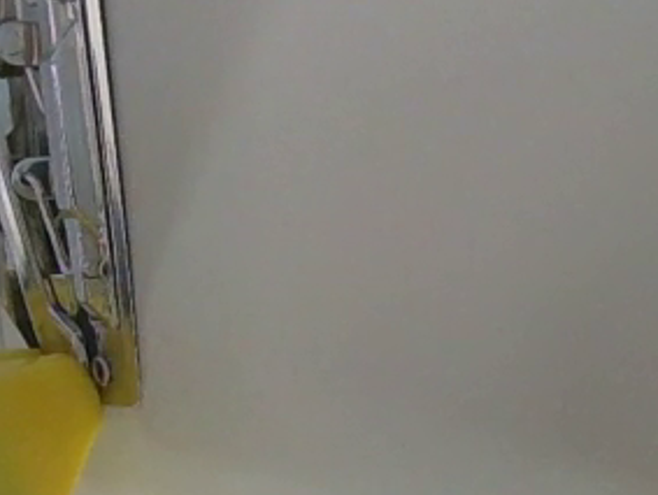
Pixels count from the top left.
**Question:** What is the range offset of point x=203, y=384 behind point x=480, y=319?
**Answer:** 4.5 cm

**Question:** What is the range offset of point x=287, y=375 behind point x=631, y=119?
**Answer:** 4.5 cm

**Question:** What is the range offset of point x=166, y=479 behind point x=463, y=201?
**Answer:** 5.6 cm

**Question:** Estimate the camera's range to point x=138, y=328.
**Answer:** 16.5 cm

